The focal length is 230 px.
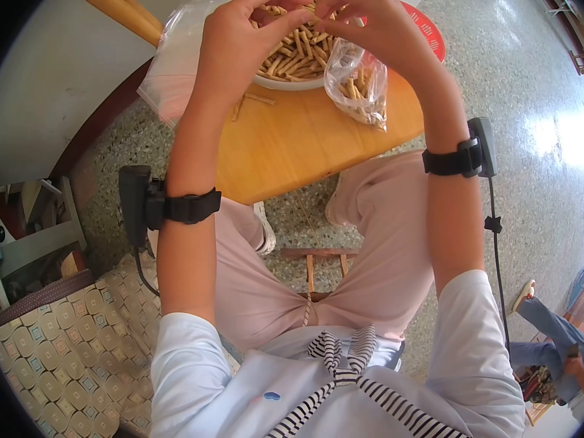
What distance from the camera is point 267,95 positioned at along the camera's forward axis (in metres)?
0.30

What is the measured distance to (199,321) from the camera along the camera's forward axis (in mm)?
207

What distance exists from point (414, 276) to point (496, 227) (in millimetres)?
139

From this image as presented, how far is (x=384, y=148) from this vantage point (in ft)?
1.04

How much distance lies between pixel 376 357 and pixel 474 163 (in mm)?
349

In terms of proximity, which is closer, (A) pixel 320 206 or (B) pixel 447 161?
(B) pixel 447 161

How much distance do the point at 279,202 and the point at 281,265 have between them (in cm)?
23.4

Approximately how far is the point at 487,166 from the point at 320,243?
65.1cm

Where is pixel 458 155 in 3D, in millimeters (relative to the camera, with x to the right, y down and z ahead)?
(156, -60, 162)

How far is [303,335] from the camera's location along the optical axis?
1.151 ft

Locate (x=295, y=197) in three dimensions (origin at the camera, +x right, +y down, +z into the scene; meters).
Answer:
(0.013, -0.073, 0.762)

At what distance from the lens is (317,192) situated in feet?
2.47

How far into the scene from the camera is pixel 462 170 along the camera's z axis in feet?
0.54

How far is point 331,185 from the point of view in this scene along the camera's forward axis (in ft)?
2.45

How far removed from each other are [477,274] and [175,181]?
316 mm

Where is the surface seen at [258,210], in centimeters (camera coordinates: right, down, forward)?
(-10.5, -2.7, 70.3)

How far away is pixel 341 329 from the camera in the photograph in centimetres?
35.3

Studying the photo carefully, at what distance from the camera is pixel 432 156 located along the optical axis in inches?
7.38

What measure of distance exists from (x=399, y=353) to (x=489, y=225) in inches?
12.84
